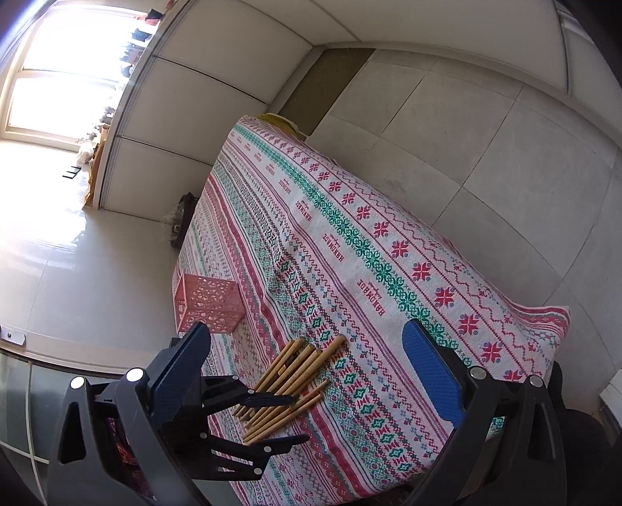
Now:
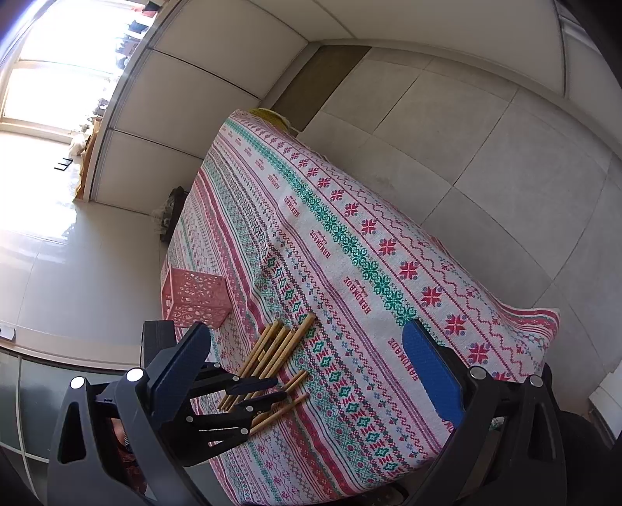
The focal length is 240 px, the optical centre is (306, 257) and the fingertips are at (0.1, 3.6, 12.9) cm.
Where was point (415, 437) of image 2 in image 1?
[429, 437]
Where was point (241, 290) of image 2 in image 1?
[255, 295]
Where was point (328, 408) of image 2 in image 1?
[343, 410]
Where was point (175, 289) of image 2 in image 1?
[188, 295]
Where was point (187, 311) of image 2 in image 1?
[200, 316]
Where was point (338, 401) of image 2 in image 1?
[353, 402]
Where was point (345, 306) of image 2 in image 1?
[359, 308]
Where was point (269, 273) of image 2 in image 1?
[282, 277]
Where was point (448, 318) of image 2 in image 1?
[461, 318]
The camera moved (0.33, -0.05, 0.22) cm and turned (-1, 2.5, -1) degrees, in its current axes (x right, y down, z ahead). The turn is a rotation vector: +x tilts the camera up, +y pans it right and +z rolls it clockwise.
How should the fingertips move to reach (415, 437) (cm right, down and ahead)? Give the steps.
Same point in image 1: (429, 437)
Lens distortion: too large to triangulate
Depth ≈ 13.7 cm
Right of the camera ≈ 8.7 cm
Down from the camera ≈ 14.4 cm
From the fingertips = (right, down, depth) - fingertips = (8.7, 14.4, 13.7) - (0.1, 3.6, 12.9) = (8.6, 10.8, 0.8) cm
Between the fingers? no
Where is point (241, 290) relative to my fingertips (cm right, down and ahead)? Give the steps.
Same point in image 1: (255, 295)
Lens distortion: small
Corrected for the turn = (255, 295) rotated by (1, -2.5, 1) degrees = (243, 290)
Disparity in x = 243 - 241 = 2 px, too small to triangulate
Depth ≈ 35.2 cm
Right of the camera ≈ -9.8 cm
Down from the camera ≈ 5.0 cm
From the fingertips = (right, down, depth) - fingertips = (-9.8, 5.0, 35.2) - (0.1, 3.6, 12.9) = (-9.9, 1.4, 22.3) cm
Between the fingers? no
